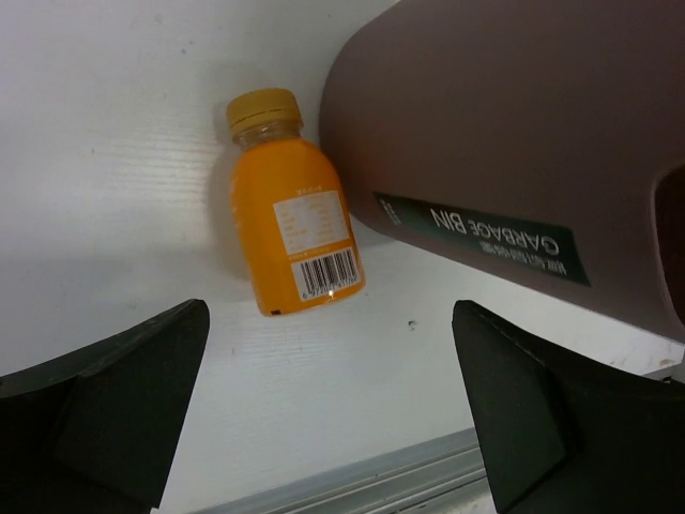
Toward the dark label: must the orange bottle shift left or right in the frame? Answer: right
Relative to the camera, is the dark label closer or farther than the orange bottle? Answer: closer
